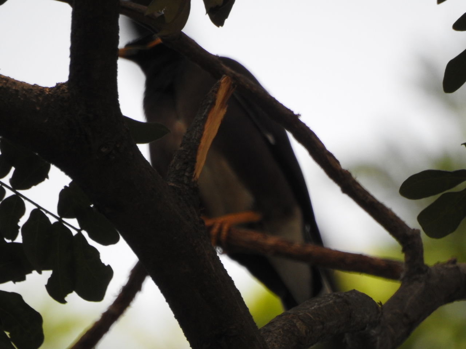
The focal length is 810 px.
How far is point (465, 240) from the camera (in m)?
0.678
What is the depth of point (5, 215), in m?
0.344
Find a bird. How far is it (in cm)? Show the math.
Location: (235, 163)
Opposite edges: (147, 36), (322, 290)
Apparent size = sqrt((322 - 147)**2 + (290 - 36)**2) = 308 px
Physical size ~ 21.0 cm
Distance from the camera = focal length * physical size / apparent size = 810 * 21.0 / 308 = 55.2 cm
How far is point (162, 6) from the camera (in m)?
0.313
